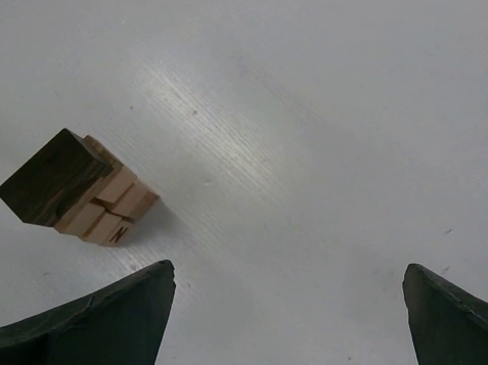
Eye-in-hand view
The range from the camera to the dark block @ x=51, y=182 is 10 inches.
